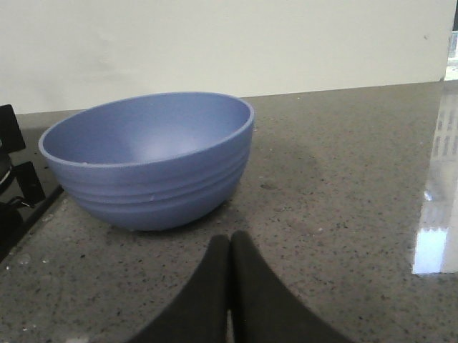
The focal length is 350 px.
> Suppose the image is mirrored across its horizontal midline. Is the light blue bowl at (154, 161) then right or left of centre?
left
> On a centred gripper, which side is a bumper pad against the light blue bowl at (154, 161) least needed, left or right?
right
